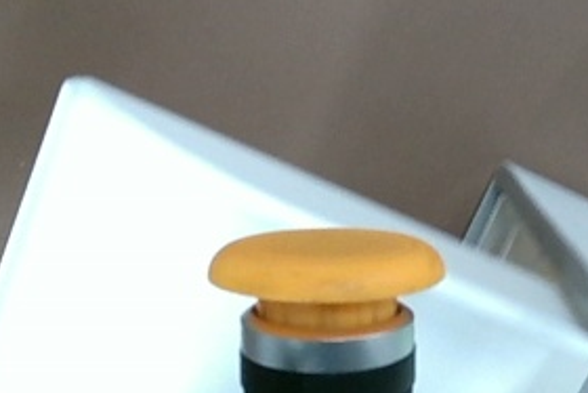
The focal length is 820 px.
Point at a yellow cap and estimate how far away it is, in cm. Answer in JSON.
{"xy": [328, 265], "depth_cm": 13.1}
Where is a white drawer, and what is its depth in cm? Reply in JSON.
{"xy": [89, 326], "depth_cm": 29.6}
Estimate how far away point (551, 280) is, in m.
0.30
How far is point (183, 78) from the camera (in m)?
0.49
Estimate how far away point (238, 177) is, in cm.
26.8
